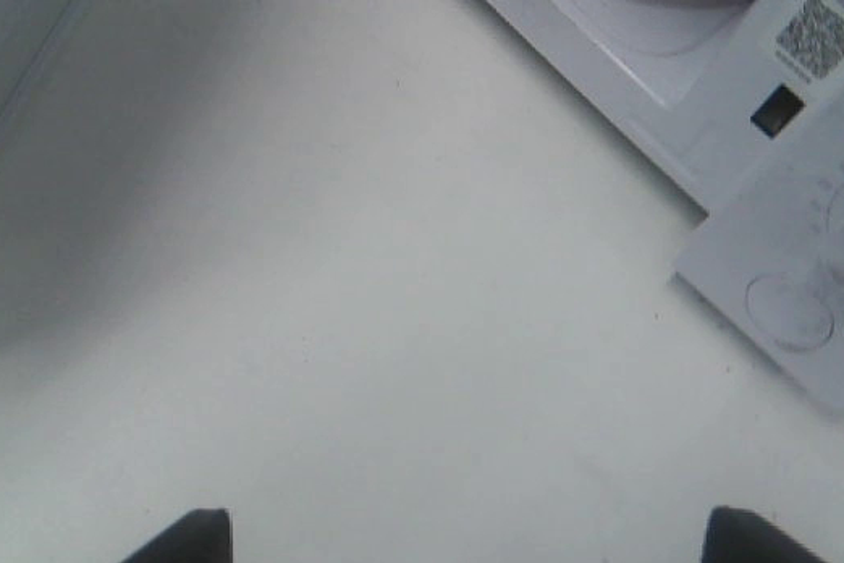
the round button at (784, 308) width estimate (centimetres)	3.5
